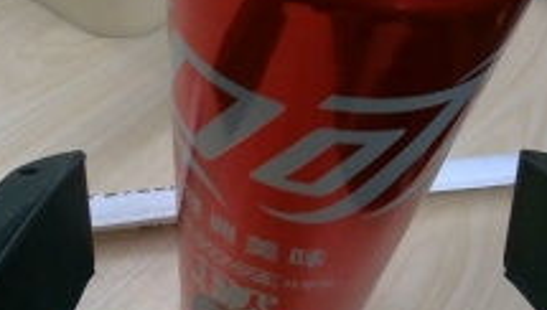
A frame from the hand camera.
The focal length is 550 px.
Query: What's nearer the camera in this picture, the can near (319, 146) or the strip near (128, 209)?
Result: can
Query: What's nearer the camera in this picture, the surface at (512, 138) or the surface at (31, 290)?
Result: surface at (31, 290)
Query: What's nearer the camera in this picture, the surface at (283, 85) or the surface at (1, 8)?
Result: surface at (283, 85)
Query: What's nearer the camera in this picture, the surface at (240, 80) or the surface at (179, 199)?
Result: surface at (240, 80)
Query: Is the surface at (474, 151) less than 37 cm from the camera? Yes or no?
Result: yes
